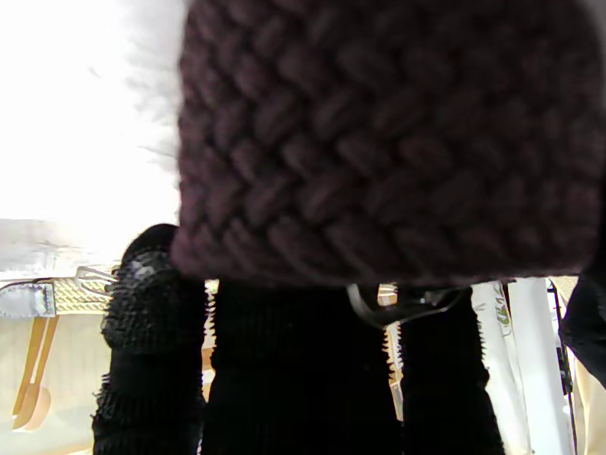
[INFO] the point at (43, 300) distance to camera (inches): 12.6
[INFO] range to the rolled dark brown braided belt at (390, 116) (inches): 1.8
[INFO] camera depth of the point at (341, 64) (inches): 1.8
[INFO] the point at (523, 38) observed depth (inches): 1.8
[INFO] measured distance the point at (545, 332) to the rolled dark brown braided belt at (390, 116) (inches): 88.8
